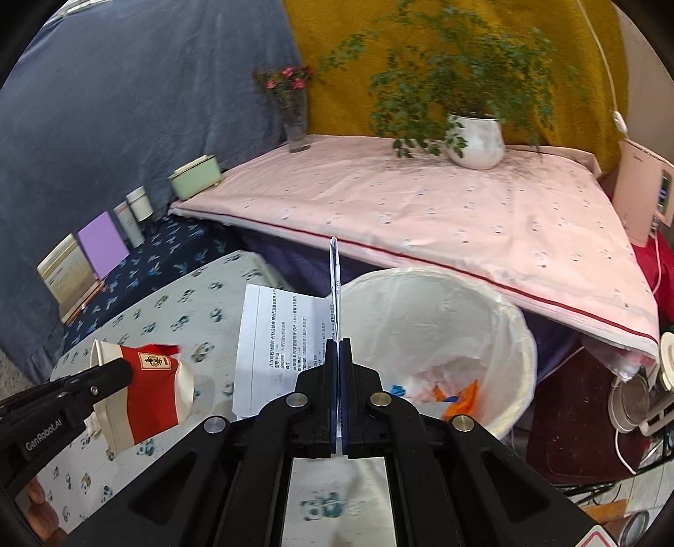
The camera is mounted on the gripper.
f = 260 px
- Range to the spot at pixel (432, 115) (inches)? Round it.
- about 22 inches
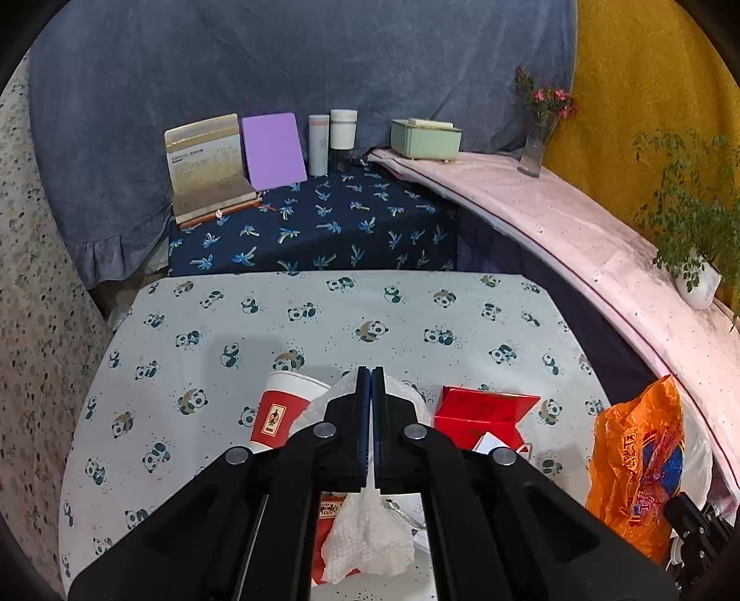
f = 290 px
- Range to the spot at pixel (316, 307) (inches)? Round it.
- about 14 inches
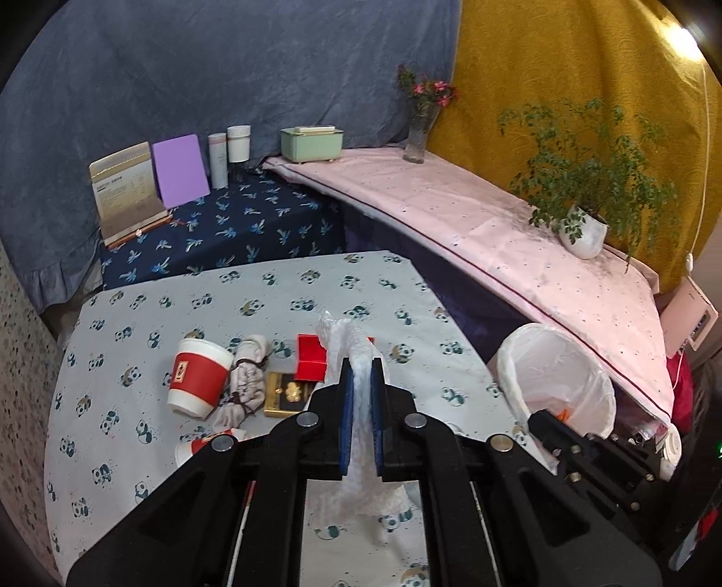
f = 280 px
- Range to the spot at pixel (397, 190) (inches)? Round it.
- about 30 inches
